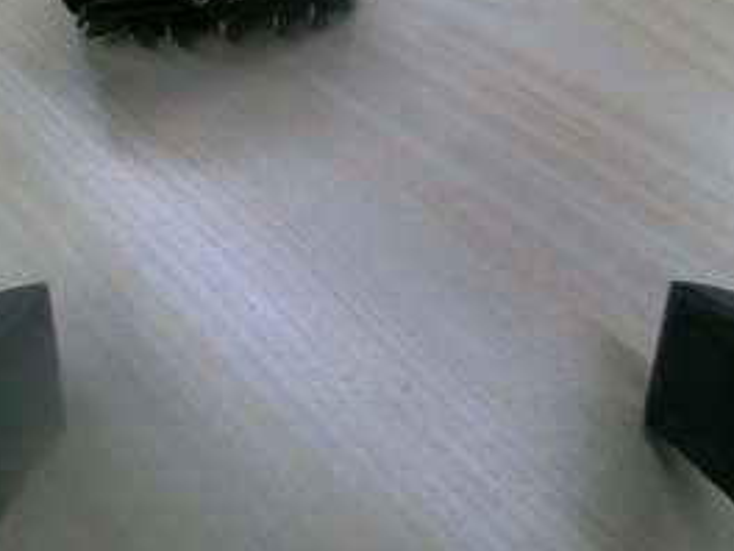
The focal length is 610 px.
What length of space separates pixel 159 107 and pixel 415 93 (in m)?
0.054

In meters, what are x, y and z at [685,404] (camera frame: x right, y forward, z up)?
(0.042, 0.085, -0.017)

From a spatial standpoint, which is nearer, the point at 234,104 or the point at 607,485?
the point at 607,485

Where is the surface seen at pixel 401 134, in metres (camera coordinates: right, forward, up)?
(0.007, 0.123, 0.028)

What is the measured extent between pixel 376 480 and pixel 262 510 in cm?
1.8

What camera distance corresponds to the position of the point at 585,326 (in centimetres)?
10.9

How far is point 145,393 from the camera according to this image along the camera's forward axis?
0.095 metres

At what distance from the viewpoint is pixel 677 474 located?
0.325 feet

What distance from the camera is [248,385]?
0.098m

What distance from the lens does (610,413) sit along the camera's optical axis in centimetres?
10.2

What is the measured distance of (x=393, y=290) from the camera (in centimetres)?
10.8

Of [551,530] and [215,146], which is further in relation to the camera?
[215,146]

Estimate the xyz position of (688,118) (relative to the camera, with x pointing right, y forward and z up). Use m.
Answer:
(0.065, 0.132, 0.032)

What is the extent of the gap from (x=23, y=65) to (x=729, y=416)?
141 millimetres

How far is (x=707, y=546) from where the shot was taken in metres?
0.095

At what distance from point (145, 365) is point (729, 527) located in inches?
3.68

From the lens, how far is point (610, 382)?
0.343ft

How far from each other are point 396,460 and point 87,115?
9.1cm

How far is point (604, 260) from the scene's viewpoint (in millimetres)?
115

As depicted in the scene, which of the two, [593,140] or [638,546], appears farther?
[593,140]
